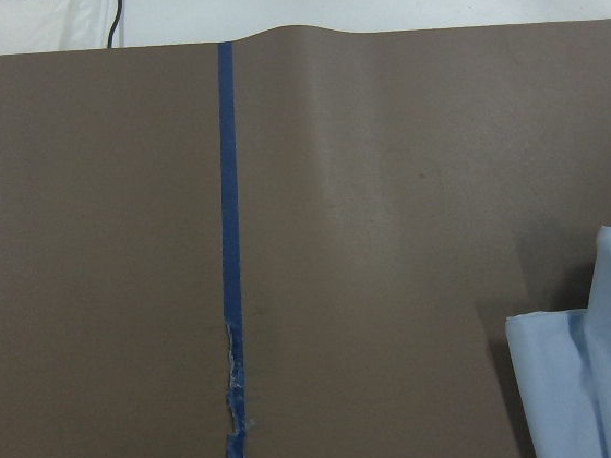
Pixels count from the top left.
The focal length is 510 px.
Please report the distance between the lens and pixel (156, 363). ~11.0 inches.
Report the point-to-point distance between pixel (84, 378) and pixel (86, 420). ~0.8 inches.
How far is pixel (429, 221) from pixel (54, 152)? ~9.6 inches.
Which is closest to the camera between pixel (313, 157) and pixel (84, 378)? Pixel (84, 378).
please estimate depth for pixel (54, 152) ~13.0 inches.
